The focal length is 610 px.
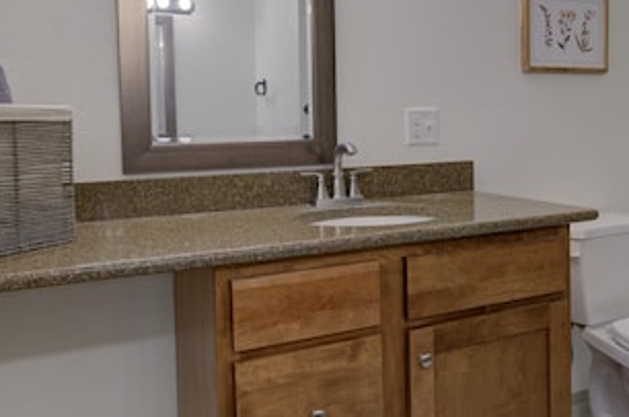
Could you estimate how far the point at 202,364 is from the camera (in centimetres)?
128

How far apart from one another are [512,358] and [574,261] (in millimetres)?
526

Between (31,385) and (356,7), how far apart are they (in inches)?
50.2

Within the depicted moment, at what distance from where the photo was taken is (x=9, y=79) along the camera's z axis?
1416 millimetres

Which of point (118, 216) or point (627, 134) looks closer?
point (118, 216)

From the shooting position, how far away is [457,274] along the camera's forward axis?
1.33 metres

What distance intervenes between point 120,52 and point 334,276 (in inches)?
30.8

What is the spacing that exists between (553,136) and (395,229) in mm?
1083

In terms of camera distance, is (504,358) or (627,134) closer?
(504,358)

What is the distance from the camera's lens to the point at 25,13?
1419 millimetres

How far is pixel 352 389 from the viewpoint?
1.26m

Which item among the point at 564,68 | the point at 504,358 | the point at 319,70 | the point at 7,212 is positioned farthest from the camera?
the point at 564,68

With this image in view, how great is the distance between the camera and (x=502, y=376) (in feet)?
4.65

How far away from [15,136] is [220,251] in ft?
1.42

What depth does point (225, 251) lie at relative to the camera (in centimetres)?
111

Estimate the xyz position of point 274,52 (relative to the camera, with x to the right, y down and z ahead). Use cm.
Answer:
(-11, -44, 166)

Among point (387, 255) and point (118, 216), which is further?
point (118, 216)

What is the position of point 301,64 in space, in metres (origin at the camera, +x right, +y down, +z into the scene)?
(-0.03, -0.41, 1.69)

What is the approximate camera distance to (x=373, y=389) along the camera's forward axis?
1276mm

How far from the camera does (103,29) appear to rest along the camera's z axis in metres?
1.49

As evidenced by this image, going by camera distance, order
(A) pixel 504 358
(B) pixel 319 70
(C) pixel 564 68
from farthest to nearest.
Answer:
(C) pixel 564 68, (B) pixel 319 70, (A) pixel 504 358

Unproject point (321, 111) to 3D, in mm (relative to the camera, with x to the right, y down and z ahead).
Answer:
(25, -279, 1708)

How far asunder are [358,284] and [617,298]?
3.60 ft
